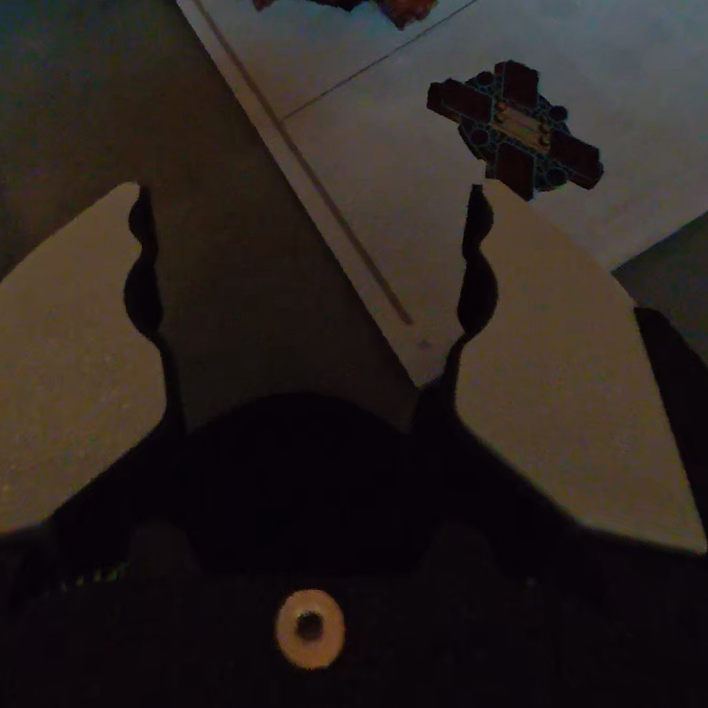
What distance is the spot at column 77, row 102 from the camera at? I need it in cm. Measured from the camera, the spot at column 77, row 102 is 20.0cm away.
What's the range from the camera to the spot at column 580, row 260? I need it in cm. The spot at column 580, row 260 is at a depth of 10.1cm.
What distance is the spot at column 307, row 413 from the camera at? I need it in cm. The z-distance from the camera to the spot at column 307, row 413 is 16.3cm.
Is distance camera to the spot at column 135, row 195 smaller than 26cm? yes
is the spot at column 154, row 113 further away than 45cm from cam no
